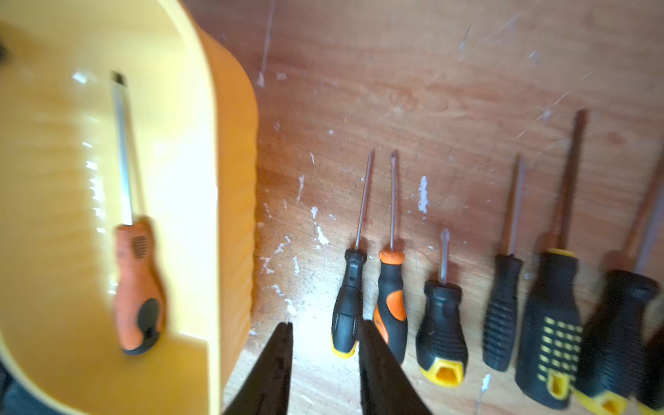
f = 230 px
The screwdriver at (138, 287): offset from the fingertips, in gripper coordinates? Left 14.7 centimeters; down 4.7 centimeters; forward 7.0 centimeters.
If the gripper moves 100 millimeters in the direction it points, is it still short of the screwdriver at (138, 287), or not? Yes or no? No.
